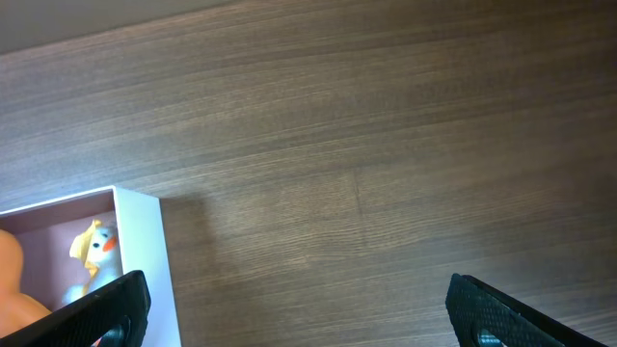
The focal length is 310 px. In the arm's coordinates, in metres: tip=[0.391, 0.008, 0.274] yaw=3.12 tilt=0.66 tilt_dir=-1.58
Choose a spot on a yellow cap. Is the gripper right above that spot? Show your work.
Yellow cap: at (79, 243)
Where the gripper would land: (307, 257)
Error right in the image: about -0.252 m
Error up in the image: about 0.013 m
Image right, in the arm's axes = (cos(yaw), sin(yaw)) = (cos(3.12), sin(3.12)) = (-1.000, 0.022)
Image up, in the arm's axes = (-sin(yaw), cos(yaw)) = (-0.022, -1.000)
Move = error right * image right + error up * image up = -0.252 * (-1.000, 0.022) + 0.013 * (-0.022, -1.000) = (0.252, -0.019) m
Goal = tip + move = (0.391, 0.008) + (0.252, -0.019) = (0.643, -0.011) m
Distance to move = sqrt(0.252^2 + (-0.019)^2) = 0.253 m
Lined up (within 0.02 m)? 0.253 >= 0.02, so no
